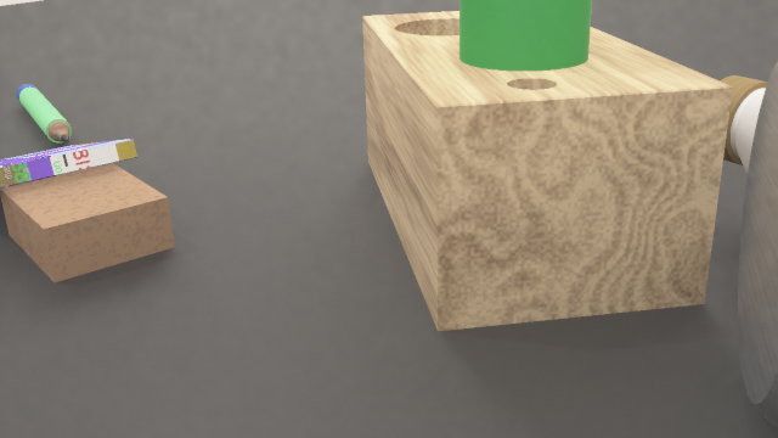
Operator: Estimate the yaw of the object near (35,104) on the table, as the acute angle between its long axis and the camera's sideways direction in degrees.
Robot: 59°
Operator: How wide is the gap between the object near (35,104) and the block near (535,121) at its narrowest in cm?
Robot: 14.7 centimetres
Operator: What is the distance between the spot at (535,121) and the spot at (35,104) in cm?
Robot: 32.7 centimetres
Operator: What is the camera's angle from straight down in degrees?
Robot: 68°
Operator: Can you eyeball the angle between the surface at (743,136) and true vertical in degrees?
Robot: 2°
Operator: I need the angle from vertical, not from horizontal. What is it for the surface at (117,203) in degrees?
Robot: 89°
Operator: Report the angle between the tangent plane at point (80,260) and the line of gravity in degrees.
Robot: 0°
